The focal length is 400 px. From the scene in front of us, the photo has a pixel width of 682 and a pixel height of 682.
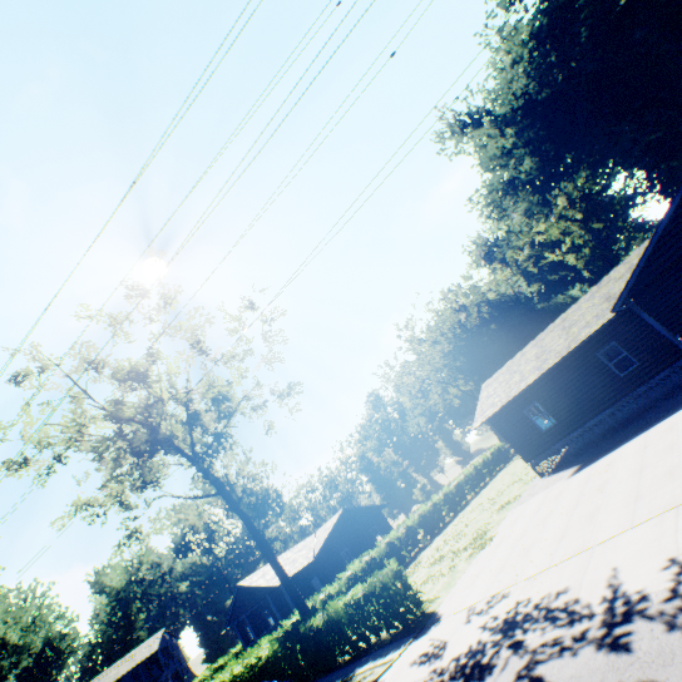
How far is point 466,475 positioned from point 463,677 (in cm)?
3742

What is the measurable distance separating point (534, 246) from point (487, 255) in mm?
11941

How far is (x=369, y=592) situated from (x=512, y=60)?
153 feet

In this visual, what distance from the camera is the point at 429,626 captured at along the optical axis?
13.3 m

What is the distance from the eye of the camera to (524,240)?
58878 mm

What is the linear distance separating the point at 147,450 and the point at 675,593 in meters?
23.9

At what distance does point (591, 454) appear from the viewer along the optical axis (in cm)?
2038

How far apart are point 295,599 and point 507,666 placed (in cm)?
1825

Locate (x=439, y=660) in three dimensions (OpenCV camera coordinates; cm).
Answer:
(254, 831, 1014)

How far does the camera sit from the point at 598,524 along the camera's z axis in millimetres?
11322

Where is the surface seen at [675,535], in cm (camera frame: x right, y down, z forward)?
(653, 385, 793)

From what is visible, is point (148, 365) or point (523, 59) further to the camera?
point (523, 59)

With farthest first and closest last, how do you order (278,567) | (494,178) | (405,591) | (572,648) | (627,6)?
(494,178), (627,6), (278,567), (405,591), (572,648)

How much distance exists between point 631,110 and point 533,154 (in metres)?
8.72

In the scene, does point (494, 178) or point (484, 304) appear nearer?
point (494, 178)

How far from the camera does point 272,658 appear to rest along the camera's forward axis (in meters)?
18.9

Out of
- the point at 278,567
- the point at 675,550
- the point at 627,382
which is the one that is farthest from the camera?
the point at 278,567

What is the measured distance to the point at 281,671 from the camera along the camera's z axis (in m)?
18.9

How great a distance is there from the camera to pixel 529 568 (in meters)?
11.9

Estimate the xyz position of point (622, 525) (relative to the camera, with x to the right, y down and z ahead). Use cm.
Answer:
(708, 470, 1018)

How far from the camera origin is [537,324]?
156 feet

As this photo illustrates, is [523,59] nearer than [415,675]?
No

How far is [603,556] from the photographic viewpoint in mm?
9262
